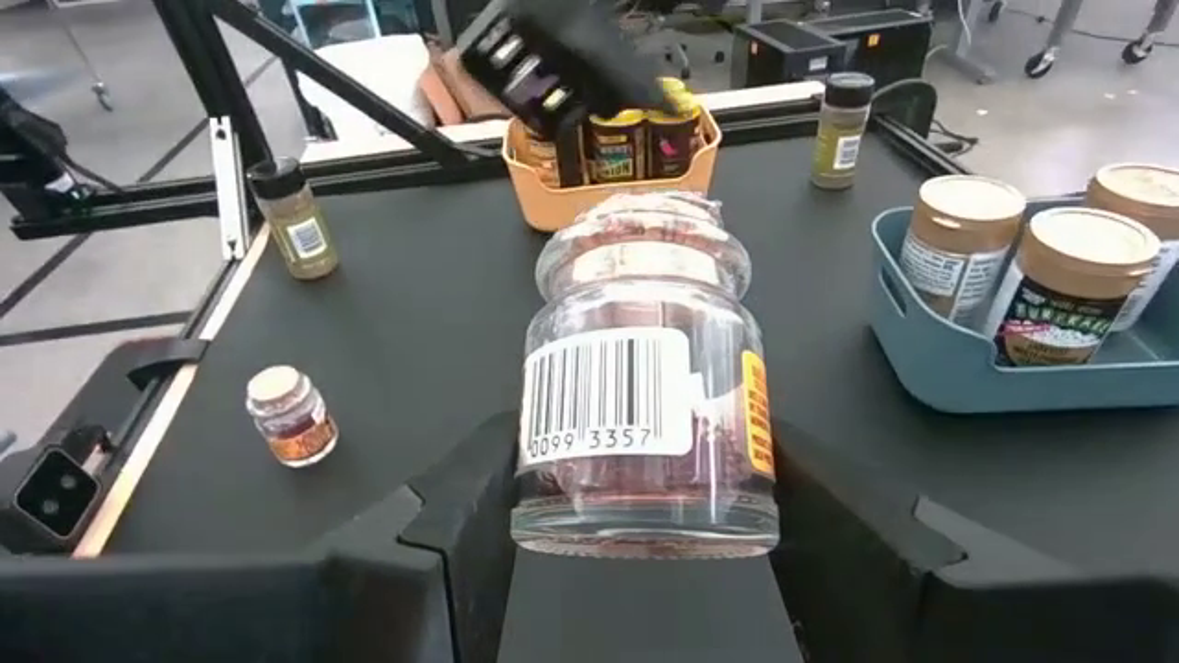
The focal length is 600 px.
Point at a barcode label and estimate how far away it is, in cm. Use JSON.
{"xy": [608, 407], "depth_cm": 8.2}
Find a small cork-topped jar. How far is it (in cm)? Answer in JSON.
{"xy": [968, 210], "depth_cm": 35.5}
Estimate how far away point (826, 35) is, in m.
2.238
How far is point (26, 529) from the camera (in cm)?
32.9
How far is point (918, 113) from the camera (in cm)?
73.8
